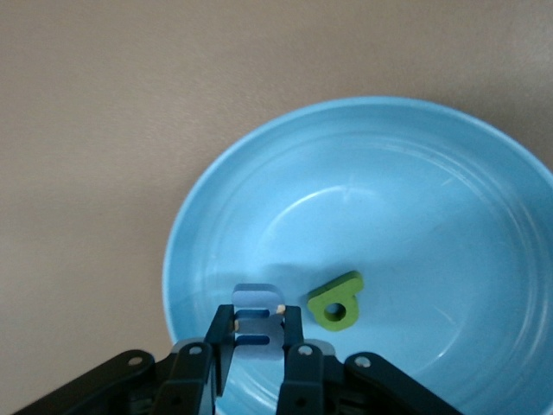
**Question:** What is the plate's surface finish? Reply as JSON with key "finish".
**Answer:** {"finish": "smooth and shiny"}

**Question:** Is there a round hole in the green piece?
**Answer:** Yes, the green piece has a round hole in it.

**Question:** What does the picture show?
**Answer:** A black gripper holds a pale blue piece over a round blue dish with a green letter-like piece in it, on a plain beige surface.

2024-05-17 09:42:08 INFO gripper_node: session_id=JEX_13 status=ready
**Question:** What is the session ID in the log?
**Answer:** The session ID is JEX_13.

**Question:** Straight-line distance, the point at 304,349 to the pale blue letter at 259,324 in centimeters? Use a full sentence.
**Answer:** The vector from the point at 304,349 to the pale blue letter at 259,324 has a length of 3.7 cm.

